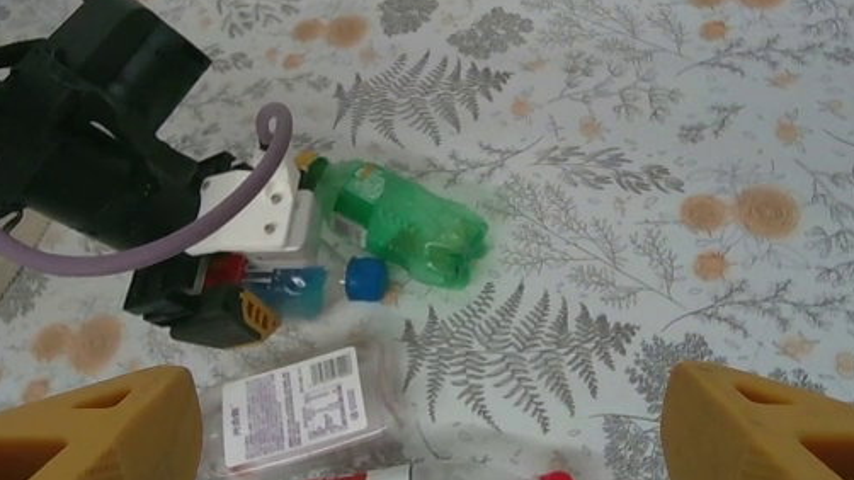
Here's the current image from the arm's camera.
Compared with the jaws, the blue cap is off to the left.
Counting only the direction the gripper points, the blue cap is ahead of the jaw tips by 30.5 centimetres.
